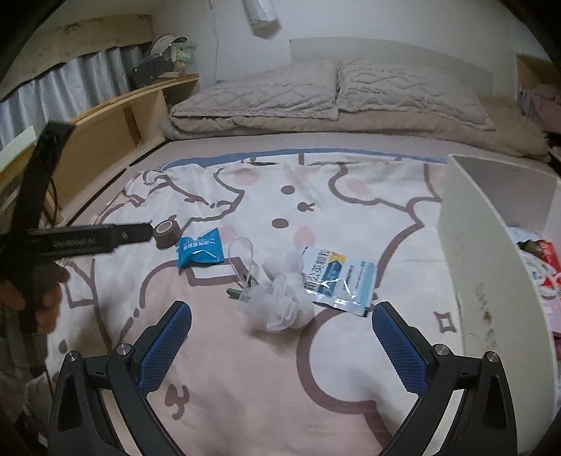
(1) At what distance from the camera does the spot at (269, 120) appear?
Solution: approximately 68.6 cm
(2) What's the 3D distance the spot at (355, 299) to the spot at (106, 215)?
Solution: approximately 51.9 cm
(3) Let me know the depth of the spot at (355, 299).
Solution: approximately 19.4 cm
(4) Measured from the camera, is the spot at (464, 184) farther than the spot at (157, 222)?
Solution: no
